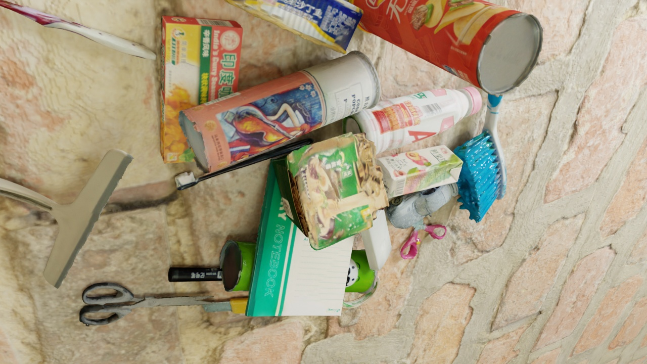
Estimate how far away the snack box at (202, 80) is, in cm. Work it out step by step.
Opposite edges: (197, 18), (190, 162)
Physical size across the line of sight: about 15.5 cm
Size in pixels = sqrt((197 - 190)^2 + (162 - 18)^2) = 144 px
Focal length: about 460 px
Distance = focal length * physical size / size in pixels = 460 * 15.5 / 144 = 49.5 cm
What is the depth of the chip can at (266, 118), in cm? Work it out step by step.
Opposite edges: (187, 143), (377, 76)
Physical size across the line of sight: about 21.9 cm
Size in pixels = sqrt((377 - 187)^2 + (143 - 76)^2) = 201 px
Distance = focal length * physical size / size in pixels = 460 * 21.9 / 201 = 50.1 cm
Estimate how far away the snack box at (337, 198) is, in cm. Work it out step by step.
Opposite edges: (283, 206), (382, 177)
Physical size across the line of sight: about 12.7 cm
Size in pixels = sqrt((382 - 283)^2 + (206 - 177)^2) = 103 px
Distance = focal length * physical size / size in pixels = 460 * 12.7 / 103 = 56.7 cm
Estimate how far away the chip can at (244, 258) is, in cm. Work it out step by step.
Opposite edges: (220, 267), (375, 272)
Physical size across the line of sight: about 23.0 cm
Size in pixels = sqrt((375 - 220)^2 + (272 - 267)^2) = 155 px
Distance = focal length * physical size / size in pixels = 460 * 23.0 / 155 = 68.3 cm
